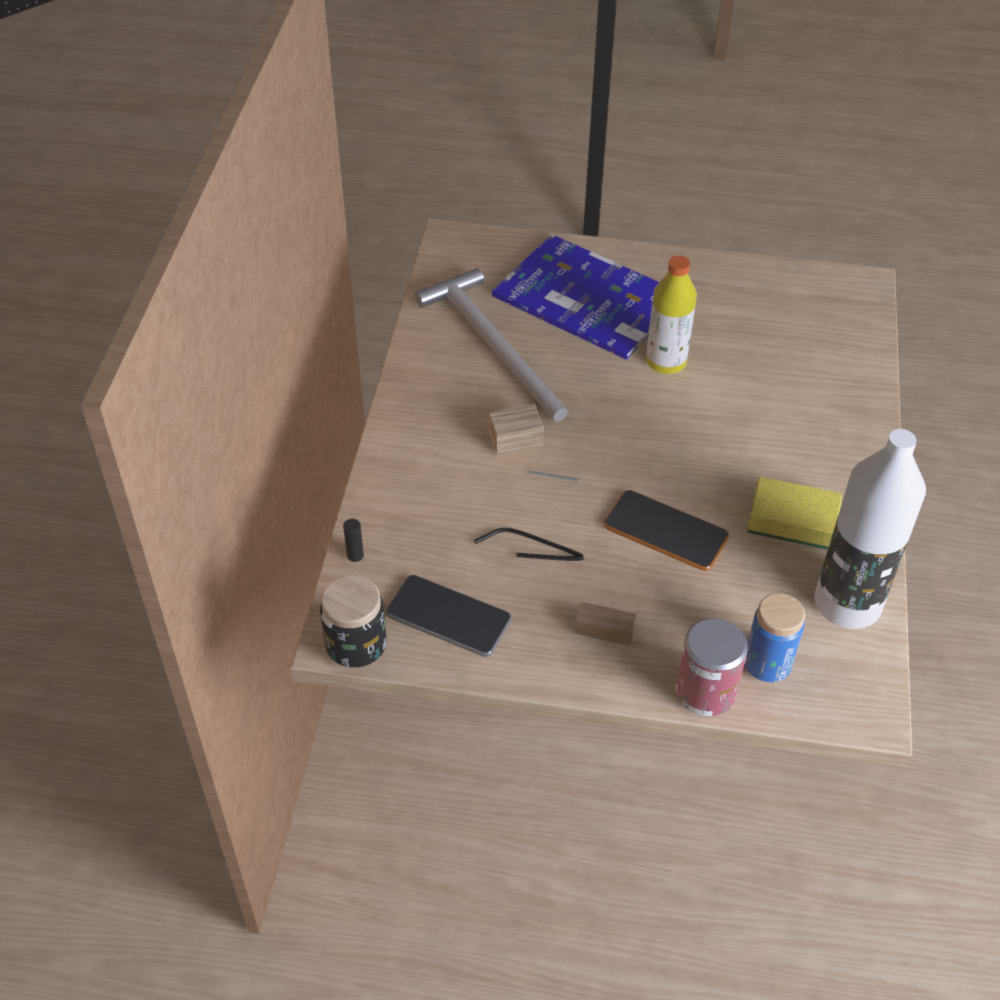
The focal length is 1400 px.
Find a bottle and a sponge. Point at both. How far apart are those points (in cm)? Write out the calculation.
Bottle: pixel (871, 534), depth ≈ 165.1 cm
Sponge: pixel (794, 512), depth ≈ 186.8 cm
Gap in the image plane ≈ 5.1 cm
Depth gap = 186.8 - 165.1 = 21.7 cm
Total distance = √(gap in the image plane² + depth gap²) = √(5.1² + 21.7²) = 22.3 cm
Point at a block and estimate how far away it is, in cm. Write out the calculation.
Pixel: (516, 429)
Edge pixels: (490, 434), (542, 424)
Size in pixels = √((542 - 490)² + (434 - 424)²) = 53 px
Real size ≈ 7.5 cm
Depth = focal length × real size / size in pixels = 1400 × 7.5 / 53 = 198.1 cm
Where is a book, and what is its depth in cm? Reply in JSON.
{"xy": [582, 295], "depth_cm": 218.3}
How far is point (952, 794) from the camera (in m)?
2.582
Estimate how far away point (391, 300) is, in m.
3.445
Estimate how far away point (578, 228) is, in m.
3.630
